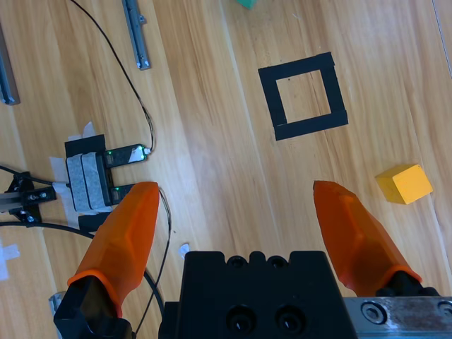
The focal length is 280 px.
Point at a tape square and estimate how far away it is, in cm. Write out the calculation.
Location: (310, 125)
Opposite edges: (267, 105), (339, 87)
Apparent size = √((339 − 267)² + (105 − 87)²) = 74 px
True size ≈ 10.2 cm
Distance from the camera = focal length × true size ÷ apparent size = 280 × 10.2 ÷ 74 = 38.6 cm
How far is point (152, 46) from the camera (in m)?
0.379
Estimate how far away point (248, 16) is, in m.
0.378
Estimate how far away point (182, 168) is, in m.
0.380
